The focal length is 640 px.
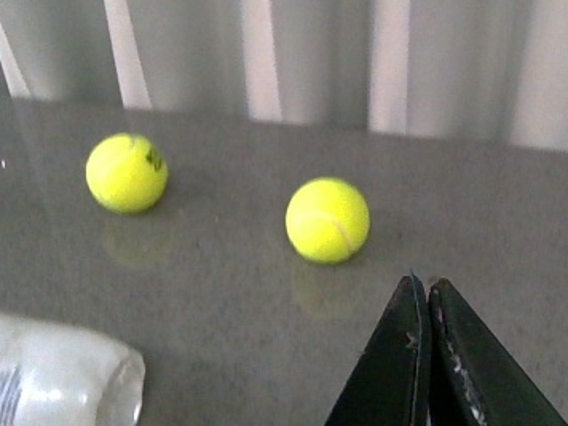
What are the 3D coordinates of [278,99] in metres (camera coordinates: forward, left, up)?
(0.717, 0.006, 0.129)

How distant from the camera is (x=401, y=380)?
0.08 m

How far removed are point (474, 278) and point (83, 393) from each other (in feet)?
0.98

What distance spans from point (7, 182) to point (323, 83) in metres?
0.34

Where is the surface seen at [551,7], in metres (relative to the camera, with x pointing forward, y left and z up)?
(0.579, -0.260, 0.200)

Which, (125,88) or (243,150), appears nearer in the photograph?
(243,150)

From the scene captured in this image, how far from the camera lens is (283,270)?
528mm

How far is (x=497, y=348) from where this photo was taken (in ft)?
0.27

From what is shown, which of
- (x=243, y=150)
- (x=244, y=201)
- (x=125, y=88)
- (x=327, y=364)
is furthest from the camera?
(x=125, y=88)

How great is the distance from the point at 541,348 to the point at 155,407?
26.6cm

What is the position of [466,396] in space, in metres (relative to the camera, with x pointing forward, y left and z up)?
(0.074, -0.021, -0.021)

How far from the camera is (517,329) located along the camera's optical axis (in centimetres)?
46.0

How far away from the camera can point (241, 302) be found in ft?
1.64

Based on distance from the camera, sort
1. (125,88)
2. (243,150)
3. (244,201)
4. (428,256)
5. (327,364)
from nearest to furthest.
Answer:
(327,364), (428,256), (244,201), (243,150), (125,88)

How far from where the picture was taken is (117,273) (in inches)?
21.15

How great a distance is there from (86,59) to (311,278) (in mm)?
439

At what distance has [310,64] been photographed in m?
0.69

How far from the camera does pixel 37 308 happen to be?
0.51 meters

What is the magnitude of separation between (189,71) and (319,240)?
1.115 ft

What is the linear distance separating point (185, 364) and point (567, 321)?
27.9 cm

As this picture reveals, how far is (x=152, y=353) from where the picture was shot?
0.47 meters

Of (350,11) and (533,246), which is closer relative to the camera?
(533,246)

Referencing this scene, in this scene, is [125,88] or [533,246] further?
[125,88]
